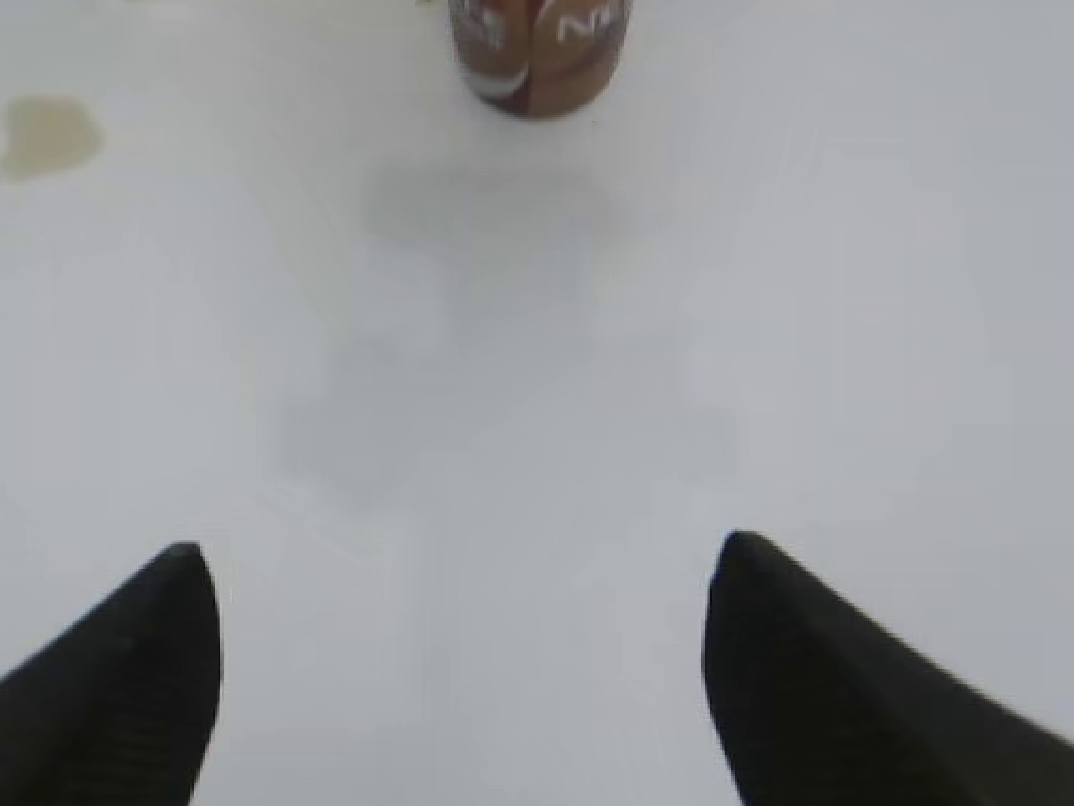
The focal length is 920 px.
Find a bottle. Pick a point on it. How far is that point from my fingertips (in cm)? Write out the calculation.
Where the fingertips would meet: at (466, 611), depth: about 12.1 cm
Bottle: at (536, 57), depth: about 26.9 cm
Forward = object depth - fingertip depth = 26.9 - 12.1 = 14.8 cm
Right of the fingertips: about 1.9 cm
Down from the fingertips: about -13.0 cm
Distance = sqrt(forward^2 + right^2 + down^2) = sqrt(14.8^2 + 1.9^2 + (-13.0)^2) = 19.8 cm
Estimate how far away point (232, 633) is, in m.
0.293
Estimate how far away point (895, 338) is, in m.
0.298
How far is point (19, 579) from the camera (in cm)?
29.8
